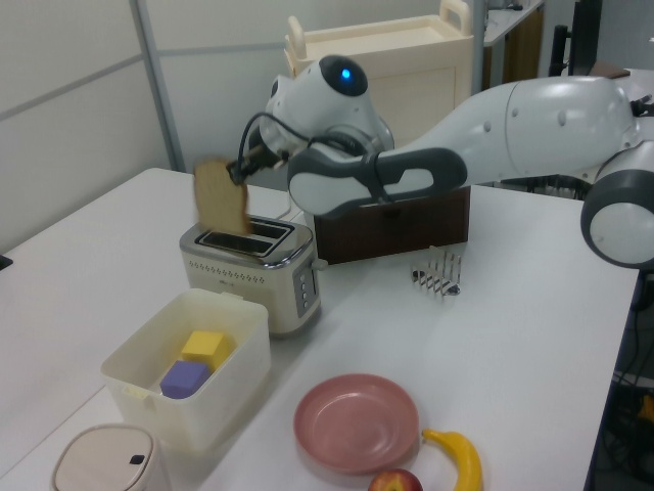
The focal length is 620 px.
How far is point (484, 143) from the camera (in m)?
0.697
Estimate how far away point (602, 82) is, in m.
0.641
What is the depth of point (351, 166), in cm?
77.6
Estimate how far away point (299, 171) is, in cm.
81.3
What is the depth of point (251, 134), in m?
0.984
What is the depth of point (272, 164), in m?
0.987
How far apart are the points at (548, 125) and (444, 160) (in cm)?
11.7
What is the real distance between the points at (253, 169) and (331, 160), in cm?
26.5
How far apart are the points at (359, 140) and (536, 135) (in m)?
0.256
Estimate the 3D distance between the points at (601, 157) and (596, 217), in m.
0.077
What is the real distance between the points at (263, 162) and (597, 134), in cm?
51.5
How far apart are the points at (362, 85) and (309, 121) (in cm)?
8.8
